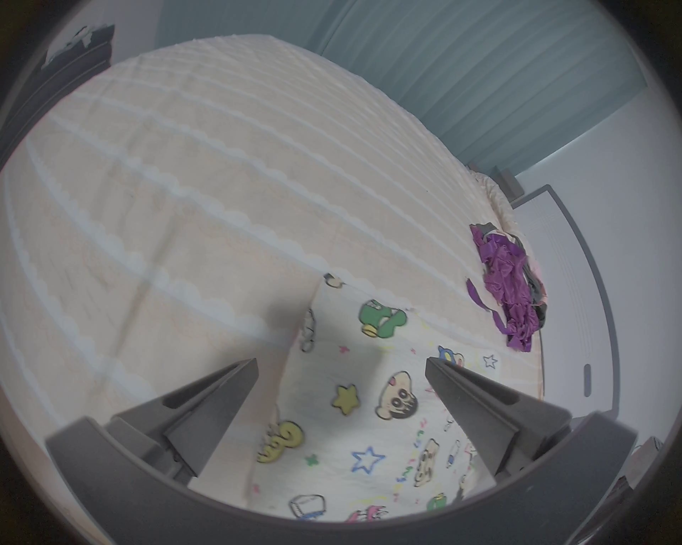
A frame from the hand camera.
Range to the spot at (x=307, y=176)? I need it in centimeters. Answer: 21.3 centimeters.
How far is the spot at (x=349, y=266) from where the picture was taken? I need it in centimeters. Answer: 19.5 centimeters.
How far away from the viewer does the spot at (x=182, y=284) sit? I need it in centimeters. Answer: 11.3 centimeters.
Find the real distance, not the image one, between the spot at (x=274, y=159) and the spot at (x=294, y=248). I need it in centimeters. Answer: 12.4 centimeters.
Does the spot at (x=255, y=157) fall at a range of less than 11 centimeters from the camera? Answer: No.
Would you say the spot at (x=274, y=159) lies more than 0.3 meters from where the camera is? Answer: No.
